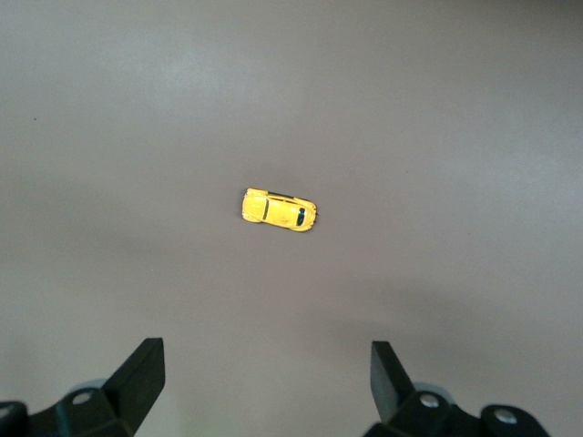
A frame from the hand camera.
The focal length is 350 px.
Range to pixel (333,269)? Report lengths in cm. About 52.9 centimeters from the camera.
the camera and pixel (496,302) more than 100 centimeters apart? no
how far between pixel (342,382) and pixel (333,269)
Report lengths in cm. 18.5 centimeters or so.
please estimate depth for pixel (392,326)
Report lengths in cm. The camera is 53.4 centimeters from pixel (392,326).
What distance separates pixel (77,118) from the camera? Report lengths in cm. Close to 52.2 centimeters.
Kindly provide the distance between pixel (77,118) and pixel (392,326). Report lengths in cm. About 56.7 centimeters apart.
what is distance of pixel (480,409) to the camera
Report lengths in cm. 53.7 centimeters from the camera.
